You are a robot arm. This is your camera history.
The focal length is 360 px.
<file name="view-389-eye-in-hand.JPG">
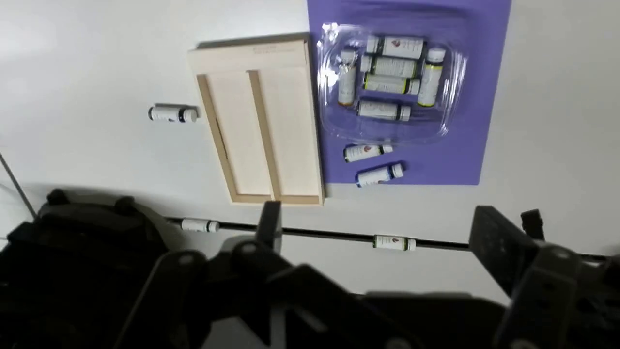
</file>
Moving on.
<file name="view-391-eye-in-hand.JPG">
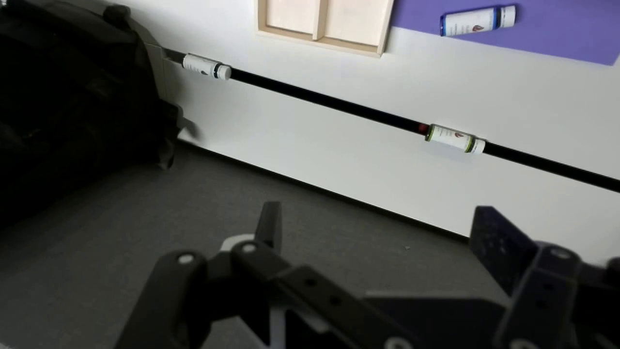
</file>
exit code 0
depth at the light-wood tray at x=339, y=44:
486 millimeters
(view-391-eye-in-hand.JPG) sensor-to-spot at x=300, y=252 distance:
550 millimeters
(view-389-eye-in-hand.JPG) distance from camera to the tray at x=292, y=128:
596 millimeters
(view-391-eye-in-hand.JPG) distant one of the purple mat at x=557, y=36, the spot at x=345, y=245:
the spot at x=345, y=245
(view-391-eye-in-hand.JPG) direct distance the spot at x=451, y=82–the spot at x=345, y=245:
290 millimeters
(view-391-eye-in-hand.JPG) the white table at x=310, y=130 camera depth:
588 millimeters
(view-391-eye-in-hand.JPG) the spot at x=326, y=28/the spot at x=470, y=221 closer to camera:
the spot at x=326, y=28
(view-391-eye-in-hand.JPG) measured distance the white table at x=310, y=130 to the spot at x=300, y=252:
197 millimeters
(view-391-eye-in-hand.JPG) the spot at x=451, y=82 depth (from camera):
472 millimeters
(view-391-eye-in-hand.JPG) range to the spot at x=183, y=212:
581 millimeters
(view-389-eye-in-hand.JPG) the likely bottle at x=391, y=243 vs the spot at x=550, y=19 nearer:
the spot at x=550, y=19
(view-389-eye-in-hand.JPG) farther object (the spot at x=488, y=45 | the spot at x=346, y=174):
the spot at x=346, y=174
